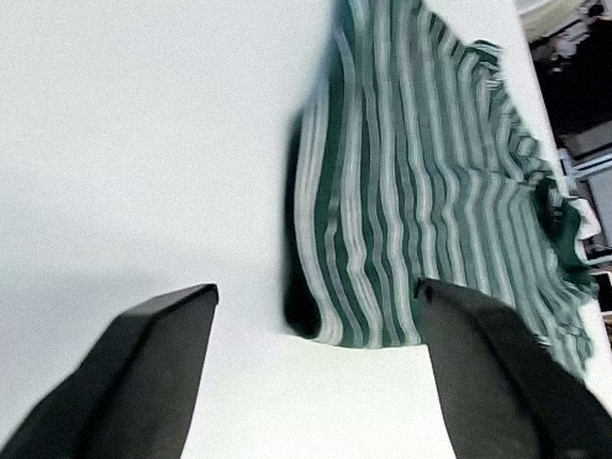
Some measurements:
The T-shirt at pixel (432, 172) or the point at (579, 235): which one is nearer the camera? the T-shirt at pixel (432, 172)
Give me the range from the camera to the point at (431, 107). 29.6 cm
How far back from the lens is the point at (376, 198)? 21.0 cm
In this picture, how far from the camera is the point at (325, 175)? 18.6 cm
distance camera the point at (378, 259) 19.5 cm
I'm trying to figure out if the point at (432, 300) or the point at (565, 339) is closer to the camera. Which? the point at (432, 300)
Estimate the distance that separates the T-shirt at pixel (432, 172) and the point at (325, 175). 11.5 cm
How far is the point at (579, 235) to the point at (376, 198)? 35.6 cm
